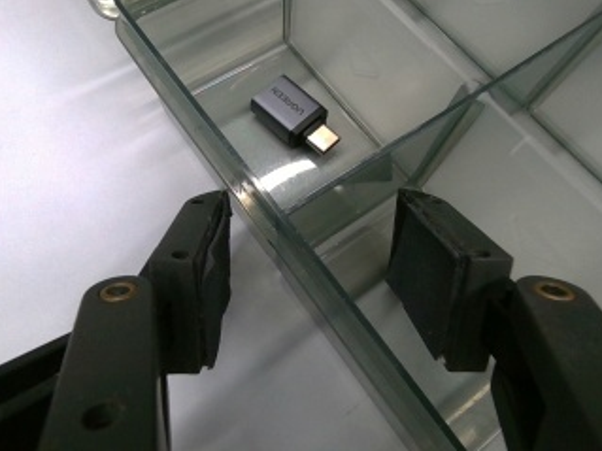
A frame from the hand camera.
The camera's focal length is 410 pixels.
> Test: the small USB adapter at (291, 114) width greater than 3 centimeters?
No
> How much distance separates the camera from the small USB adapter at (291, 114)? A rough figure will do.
The camera is 12 centimeters from the small USB adapter at (291, 114).
